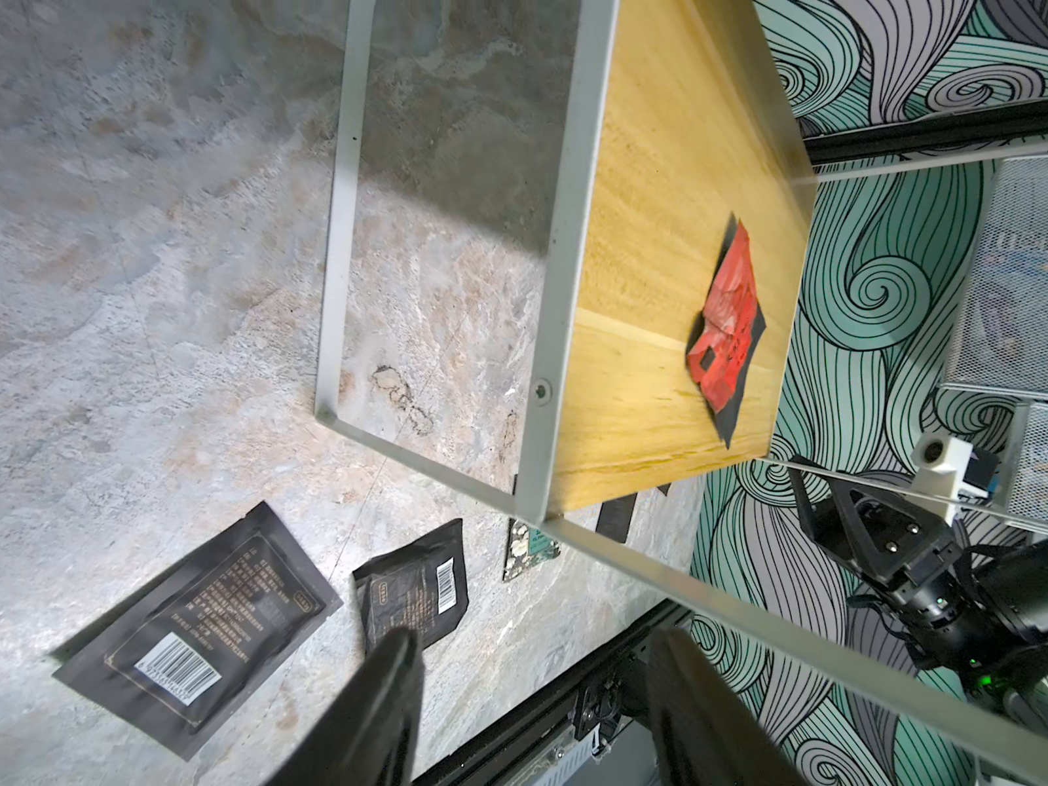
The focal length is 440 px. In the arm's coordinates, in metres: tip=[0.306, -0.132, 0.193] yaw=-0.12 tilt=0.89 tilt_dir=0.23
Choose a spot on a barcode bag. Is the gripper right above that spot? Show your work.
Barcode bag: at (184, 653)
Spot straight below the gripper: (245, 460)
Gap right in the image: about -0.035 m
Gap up in the image: about -0.080 m
Image right, in the arm's axes = (cos(yaw), sin(yaw)) = (cos(-0.12), sin(-0.12)) = (0.993, -0.120)
Image up, in the arm's axes = (-sin(yaw), cos(yaw)) = (0.120, 0.993)
Move = gap right * image right + gap up * image up = -0.035 * (0.993, -0.120) + (-0.080) * (0.120, 0.993) = (-0.044, -0.075) m
Goal = tip + move = (0.306, -0.132) + (-0.044, -0.075) = (0.262, -0.207) m
Distance to move = sqrt((-0.044)^2 + (-0.075)^2) = 0.087 m
Lined up (within 0.02 m)? 0.087 >= 0.02, so no
